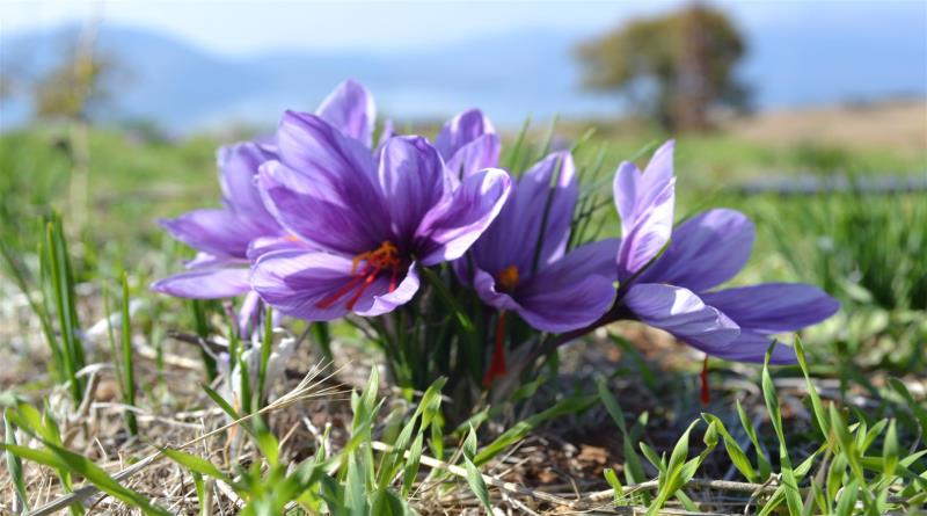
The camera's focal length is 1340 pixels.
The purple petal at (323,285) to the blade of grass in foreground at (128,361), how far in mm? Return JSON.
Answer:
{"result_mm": 73}
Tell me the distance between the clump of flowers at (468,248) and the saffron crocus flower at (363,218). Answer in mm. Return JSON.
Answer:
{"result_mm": 28}
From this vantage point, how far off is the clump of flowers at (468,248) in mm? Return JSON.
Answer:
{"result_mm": 332}
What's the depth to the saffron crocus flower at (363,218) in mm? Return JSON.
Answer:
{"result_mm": 339}
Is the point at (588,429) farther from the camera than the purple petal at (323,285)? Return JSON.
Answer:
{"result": true}
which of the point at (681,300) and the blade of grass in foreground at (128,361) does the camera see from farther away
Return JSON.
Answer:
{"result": "blade of grass in foreground at (128,361)"}
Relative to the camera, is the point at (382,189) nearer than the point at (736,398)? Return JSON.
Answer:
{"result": true}
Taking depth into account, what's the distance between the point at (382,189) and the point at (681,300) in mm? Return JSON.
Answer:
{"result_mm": 79}
